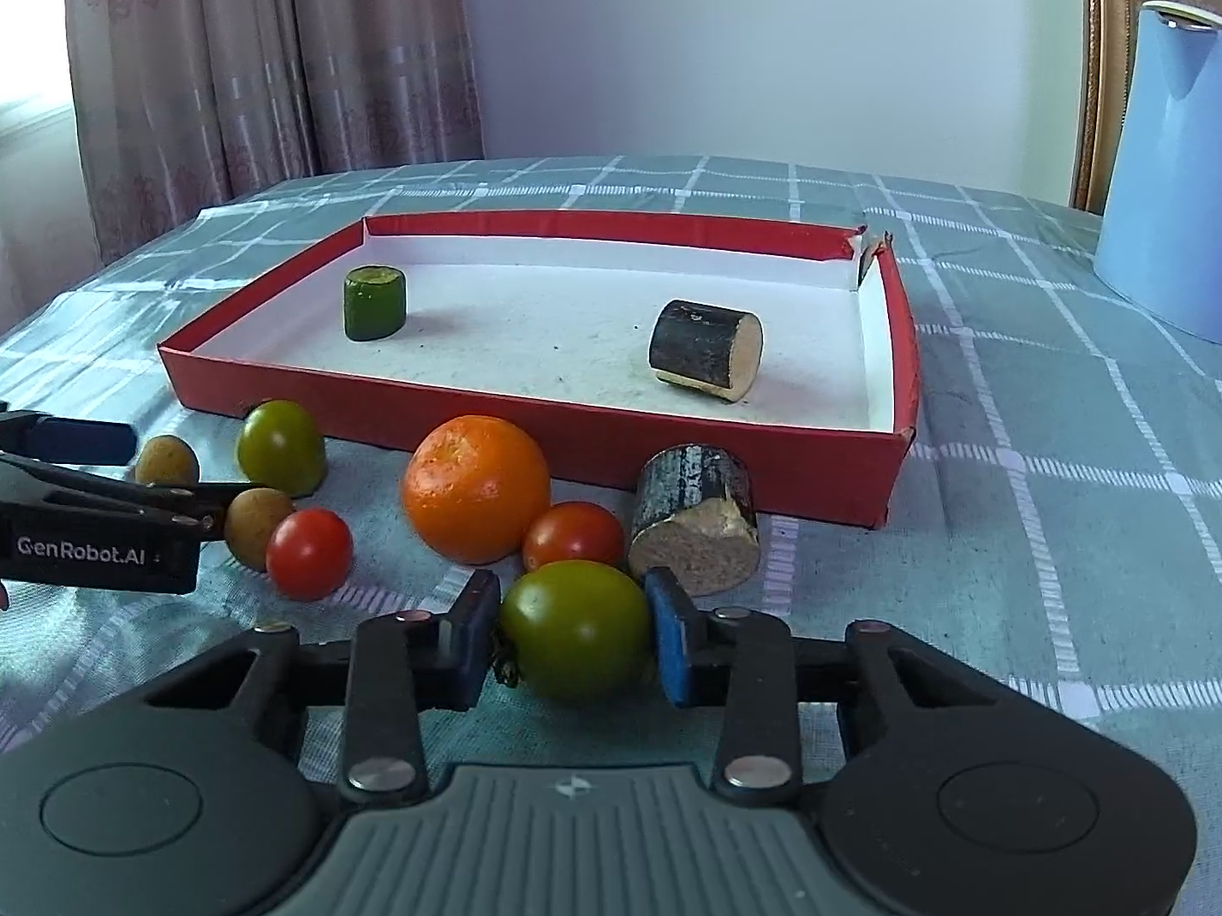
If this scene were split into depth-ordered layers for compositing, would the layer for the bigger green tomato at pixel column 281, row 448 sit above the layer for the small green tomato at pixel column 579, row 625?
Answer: no
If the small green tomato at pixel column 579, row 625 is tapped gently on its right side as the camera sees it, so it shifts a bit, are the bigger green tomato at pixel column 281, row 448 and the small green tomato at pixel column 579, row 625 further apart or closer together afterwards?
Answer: closer together
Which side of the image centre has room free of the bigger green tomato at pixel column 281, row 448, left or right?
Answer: right
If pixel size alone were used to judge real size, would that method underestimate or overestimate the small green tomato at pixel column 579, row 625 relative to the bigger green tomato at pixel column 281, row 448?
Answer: overestimate
